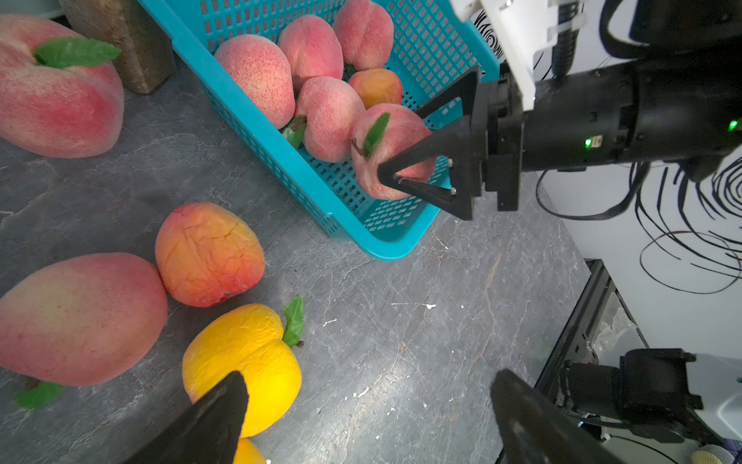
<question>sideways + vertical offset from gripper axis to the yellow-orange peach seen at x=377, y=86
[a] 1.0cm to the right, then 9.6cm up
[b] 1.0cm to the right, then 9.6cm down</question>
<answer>[a] 1.0cm to the right, then 9.6cm up</answer>
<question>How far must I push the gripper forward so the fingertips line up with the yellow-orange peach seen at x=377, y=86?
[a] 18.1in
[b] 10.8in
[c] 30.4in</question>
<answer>[b] 10.8in</answer>
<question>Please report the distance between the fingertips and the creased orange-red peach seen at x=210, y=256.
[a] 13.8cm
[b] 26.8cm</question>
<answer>[a] 13.8cm</answer>
